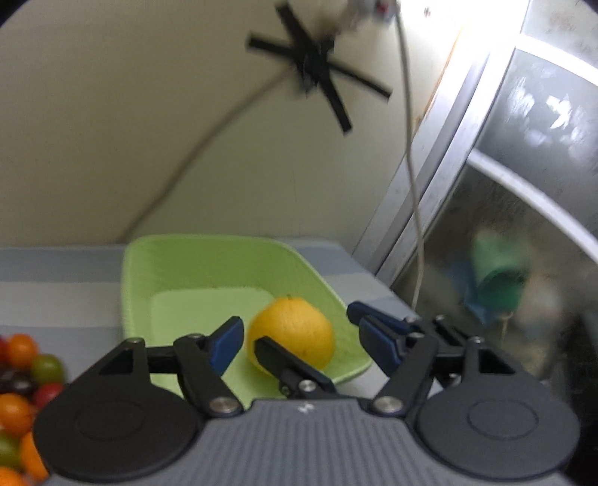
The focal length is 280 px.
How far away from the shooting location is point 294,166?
0.371 meters

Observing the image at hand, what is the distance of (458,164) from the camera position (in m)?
0.436

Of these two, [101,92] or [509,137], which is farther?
[509,137]

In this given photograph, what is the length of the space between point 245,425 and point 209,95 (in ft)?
0.985

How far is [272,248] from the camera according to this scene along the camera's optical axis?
30.1 centimetres

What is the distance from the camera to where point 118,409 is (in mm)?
49

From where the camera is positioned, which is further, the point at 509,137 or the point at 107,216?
the point at 509,137

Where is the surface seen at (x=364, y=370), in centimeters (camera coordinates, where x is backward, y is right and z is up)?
(-18.2, 4.1, -8.1)

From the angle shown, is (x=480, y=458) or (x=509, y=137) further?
(x=509, y=137)

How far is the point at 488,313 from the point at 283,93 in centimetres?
49.0

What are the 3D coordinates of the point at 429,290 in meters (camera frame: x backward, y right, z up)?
(-0.527, 0.248, -0.071)

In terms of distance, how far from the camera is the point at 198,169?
298 millimetres

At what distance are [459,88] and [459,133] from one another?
0.286 feet

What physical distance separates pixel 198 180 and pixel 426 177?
394mm

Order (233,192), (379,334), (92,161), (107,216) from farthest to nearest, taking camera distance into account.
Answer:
1. (233,192)
2. (107,216)
3. (92,161)
4. (379,334)

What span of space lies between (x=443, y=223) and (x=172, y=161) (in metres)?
0.467

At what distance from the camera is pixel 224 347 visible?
0.106 m

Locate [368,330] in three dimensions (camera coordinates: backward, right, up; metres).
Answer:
(-0.128, 0.029, -0.036)

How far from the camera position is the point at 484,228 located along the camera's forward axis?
1.403 feet

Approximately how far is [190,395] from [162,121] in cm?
27.5

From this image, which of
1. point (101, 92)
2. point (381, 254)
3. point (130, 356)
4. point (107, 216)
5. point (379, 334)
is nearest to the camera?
point (130, 356)

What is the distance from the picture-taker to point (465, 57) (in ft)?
1.180

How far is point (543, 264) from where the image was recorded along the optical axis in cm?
34.8
